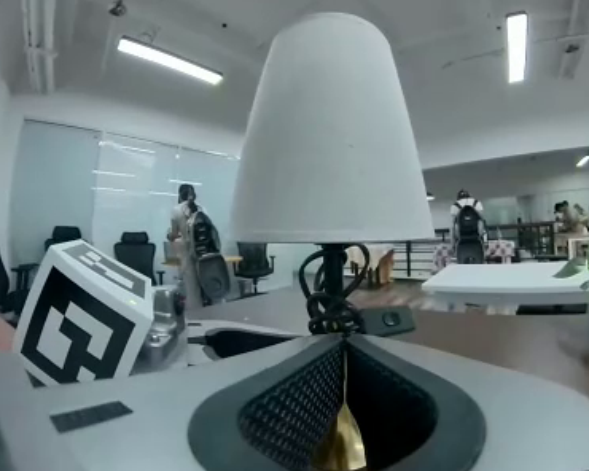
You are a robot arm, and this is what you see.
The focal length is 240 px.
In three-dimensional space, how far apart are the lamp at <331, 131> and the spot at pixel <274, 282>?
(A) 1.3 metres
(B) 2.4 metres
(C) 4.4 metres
(C)
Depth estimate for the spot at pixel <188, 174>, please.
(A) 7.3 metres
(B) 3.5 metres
(B)
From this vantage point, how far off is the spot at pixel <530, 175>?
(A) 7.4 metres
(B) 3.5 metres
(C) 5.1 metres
(B)
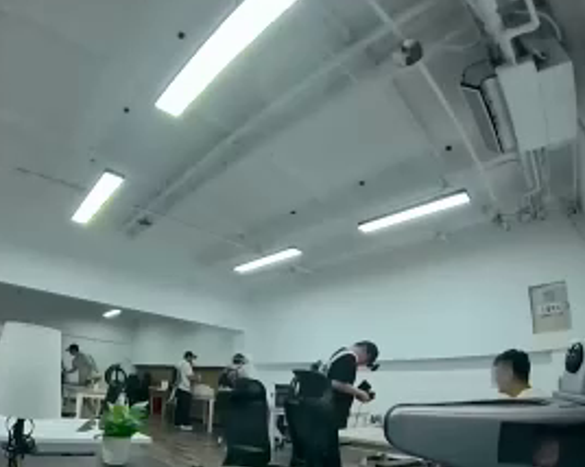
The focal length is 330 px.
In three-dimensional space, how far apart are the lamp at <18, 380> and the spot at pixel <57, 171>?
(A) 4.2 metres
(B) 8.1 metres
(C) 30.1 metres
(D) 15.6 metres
(A)
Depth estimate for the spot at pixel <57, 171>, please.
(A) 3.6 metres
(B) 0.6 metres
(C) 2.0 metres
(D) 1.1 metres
(A)
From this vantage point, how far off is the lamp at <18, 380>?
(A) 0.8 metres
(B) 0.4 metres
(B)
